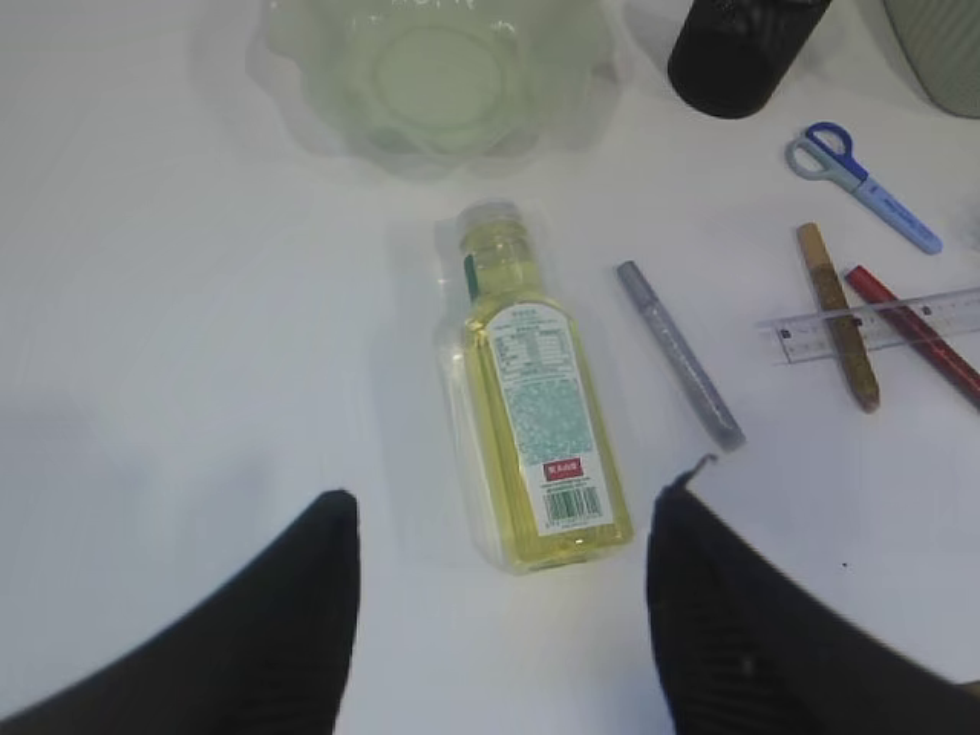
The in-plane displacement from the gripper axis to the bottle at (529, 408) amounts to 1 cm to the right and 9 cm down.
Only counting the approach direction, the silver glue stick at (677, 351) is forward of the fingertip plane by 32 cm.
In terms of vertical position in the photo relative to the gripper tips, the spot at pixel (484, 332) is further up.
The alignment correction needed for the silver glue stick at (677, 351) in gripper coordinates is 11 cm to the right and 9 cm down.
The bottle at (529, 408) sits 37 cm from the camera.
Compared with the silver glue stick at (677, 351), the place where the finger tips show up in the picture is lower.
